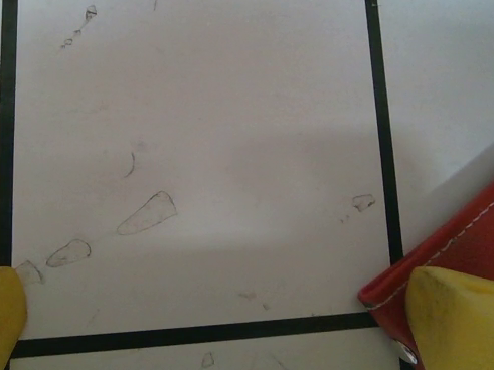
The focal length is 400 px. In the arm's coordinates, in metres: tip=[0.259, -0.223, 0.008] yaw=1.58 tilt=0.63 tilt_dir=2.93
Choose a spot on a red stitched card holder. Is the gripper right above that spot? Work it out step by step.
Red stitched card holder: at (484, 241)
Where the gripper would land: (208, 281)
Error right in the picture ≈ 0.068 m
Error up in the picture ≈ 0.009 m
Picture right, in the arm's axes = (cos(yaw), sin(yaw)) = (cos(1.58), sin(1.58)) = (-0.009, 1.000)
Picture up, in the arm's axes = (-sin(yaw), cos(yaw)) = (-1.000, -0.009)
Move = error right × picture right + error up × picture up = 0.068 × (-0.009, 1.000) + 0.009 × (-1.000, -0.009) = (-0.010, 0.068) m
Goal = tip + move = (0.259, -0.223) + (-0.010, 0.068) = (0.249, -0.155) m
Distance to move = √((-0.010)² + 0.068²) = 0.069 m
Lined up (within 0.02 m)? 0.069 ≥ 0.02, so no
